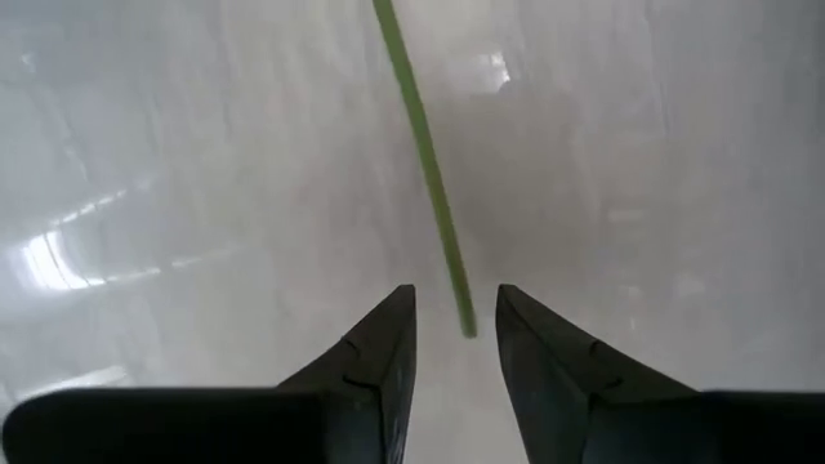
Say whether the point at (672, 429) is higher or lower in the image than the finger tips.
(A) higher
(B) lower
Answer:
B
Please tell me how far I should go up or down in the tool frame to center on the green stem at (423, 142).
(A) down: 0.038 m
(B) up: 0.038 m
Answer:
B
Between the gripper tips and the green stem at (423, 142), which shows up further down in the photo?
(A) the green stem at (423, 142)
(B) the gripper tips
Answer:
B
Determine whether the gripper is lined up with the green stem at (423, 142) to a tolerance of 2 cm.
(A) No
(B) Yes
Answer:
A
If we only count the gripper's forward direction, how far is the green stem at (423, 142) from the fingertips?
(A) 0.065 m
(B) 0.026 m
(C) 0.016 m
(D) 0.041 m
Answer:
B
